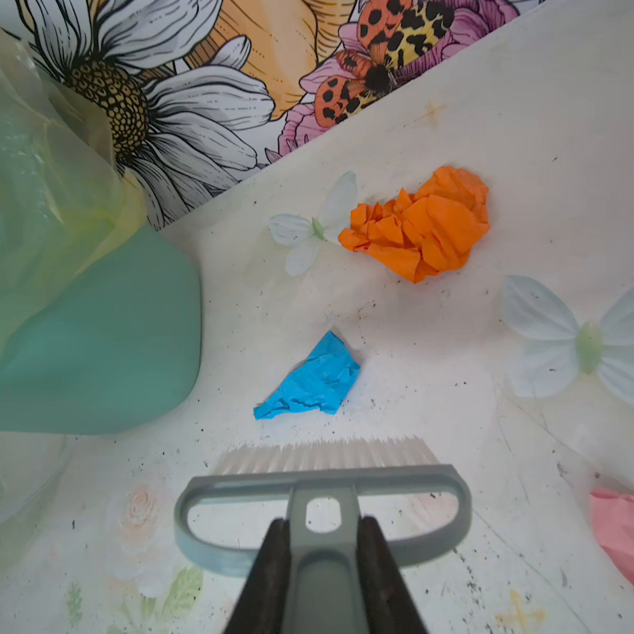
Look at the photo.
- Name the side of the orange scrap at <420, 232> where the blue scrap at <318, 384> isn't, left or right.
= right
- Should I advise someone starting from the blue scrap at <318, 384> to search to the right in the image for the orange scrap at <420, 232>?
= yes
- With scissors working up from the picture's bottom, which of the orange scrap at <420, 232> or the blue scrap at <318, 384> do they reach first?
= the blue scrap
